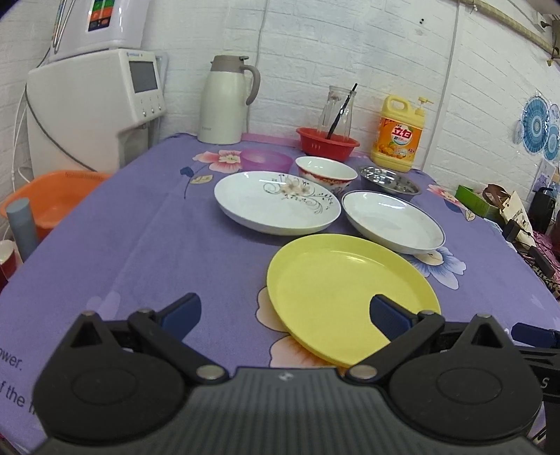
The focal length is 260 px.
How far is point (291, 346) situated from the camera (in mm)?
198

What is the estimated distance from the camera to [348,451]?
35mm

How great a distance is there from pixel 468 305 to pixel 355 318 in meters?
0.172

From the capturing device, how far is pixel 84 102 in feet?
1.518

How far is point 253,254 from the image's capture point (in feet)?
0.951

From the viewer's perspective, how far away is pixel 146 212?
1.059ft

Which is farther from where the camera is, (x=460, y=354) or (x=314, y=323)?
(x=314, y=323)

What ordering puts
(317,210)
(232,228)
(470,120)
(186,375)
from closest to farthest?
(186,375) < (232,228) < (317,210) < (470,120)

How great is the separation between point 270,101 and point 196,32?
34.9 cm

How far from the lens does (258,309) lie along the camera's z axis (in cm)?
22.5

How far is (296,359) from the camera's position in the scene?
18.8 centimetres

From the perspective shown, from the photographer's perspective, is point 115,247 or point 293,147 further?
point 293,147

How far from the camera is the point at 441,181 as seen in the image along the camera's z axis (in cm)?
93.1

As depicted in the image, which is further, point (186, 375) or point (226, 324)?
point (226, 324)

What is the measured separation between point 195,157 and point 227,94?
0.217m

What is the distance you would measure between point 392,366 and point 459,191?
1143mm

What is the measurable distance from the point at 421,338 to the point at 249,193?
14.08 inches

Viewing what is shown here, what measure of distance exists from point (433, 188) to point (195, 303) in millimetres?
784

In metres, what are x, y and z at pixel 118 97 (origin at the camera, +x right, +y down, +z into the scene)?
(-0.421, -0.335, 0.480)

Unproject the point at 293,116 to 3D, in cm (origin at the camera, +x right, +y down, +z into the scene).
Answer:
(1.5, -37.2, 78.3)

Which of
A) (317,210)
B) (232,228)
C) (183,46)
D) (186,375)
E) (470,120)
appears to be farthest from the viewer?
(470,120)

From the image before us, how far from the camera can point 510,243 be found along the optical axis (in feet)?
2.064

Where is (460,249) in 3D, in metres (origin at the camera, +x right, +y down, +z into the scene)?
(0.304, 0.030, 0.392)
